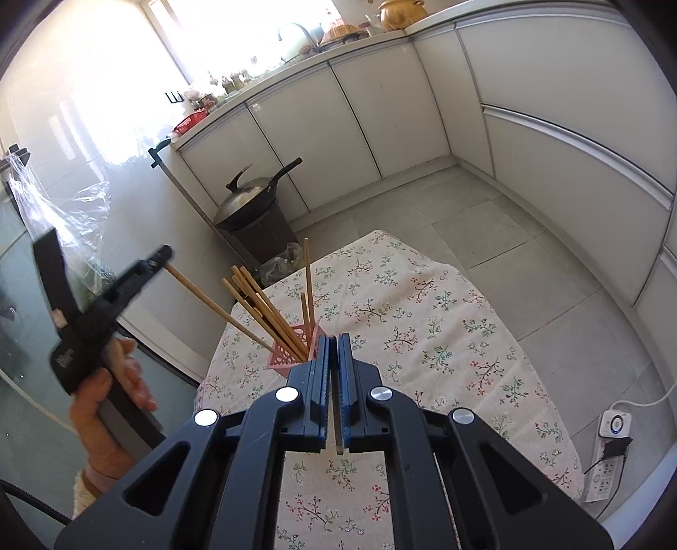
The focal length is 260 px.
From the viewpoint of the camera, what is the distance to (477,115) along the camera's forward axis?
71.5 cm

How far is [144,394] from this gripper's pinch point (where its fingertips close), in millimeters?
179

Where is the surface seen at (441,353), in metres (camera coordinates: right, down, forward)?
(0.160, 0.110, 0.354)

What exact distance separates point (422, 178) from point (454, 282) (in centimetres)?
99.7

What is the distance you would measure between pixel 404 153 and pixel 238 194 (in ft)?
2.61

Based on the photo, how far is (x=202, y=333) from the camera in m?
0.80

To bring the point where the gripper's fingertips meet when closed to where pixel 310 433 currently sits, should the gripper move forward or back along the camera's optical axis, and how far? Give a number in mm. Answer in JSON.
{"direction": "back", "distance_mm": 62}

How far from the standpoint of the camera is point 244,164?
107.8cm

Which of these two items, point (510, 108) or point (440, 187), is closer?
point (510, 108)

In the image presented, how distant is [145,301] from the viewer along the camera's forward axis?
0.60 meters

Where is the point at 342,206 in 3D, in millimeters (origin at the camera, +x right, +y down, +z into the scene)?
(44, -377, 1305)

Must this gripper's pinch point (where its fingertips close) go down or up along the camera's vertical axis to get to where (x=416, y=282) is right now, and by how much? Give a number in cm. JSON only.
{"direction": "up", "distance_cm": 3.1}

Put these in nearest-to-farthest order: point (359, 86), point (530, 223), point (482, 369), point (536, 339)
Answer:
point (482, 369) → point (536, 339) → point (530, 223) → point (359, 86)

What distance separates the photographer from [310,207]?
50.35 inches

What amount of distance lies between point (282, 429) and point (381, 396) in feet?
0.11

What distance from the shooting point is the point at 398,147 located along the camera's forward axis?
1.11 metres

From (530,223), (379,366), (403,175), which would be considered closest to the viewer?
(379,366)

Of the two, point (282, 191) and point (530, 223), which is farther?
point (282, 191)

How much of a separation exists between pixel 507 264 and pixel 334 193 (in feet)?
2.84

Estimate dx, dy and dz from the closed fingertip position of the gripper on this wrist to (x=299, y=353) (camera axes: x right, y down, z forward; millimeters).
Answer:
(-54, 75, 255)

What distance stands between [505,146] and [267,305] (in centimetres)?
88.1

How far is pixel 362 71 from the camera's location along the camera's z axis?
33.47 inches

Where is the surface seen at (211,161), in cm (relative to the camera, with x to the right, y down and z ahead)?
(-57.8, -55.3, 103.8)

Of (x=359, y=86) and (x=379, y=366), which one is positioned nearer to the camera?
(x=379, y=366)

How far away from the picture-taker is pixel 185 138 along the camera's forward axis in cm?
93.0

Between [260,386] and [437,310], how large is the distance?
350 millimetres

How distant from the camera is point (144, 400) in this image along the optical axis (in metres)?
0.16
